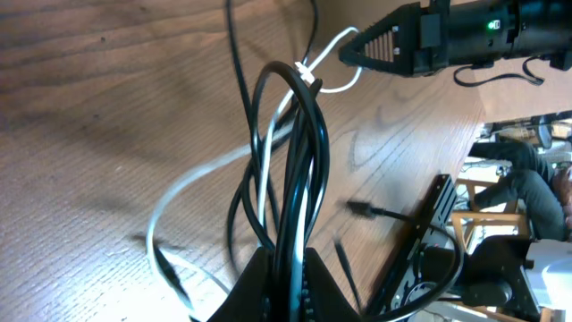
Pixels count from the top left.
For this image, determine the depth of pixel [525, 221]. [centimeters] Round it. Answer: approx. 150 cm
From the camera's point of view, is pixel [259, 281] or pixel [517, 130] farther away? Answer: pixel [517, 130]
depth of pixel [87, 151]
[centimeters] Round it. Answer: approx. 20 cm
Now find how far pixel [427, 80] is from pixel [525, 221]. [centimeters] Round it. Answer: approx. 143 cm
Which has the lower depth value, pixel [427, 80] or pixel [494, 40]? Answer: pixel [494, 40]
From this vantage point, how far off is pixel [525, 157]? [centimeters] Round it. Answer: approx. 152 cm
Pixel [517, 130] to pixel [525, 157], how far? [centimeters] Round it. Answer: approx. 211 cm
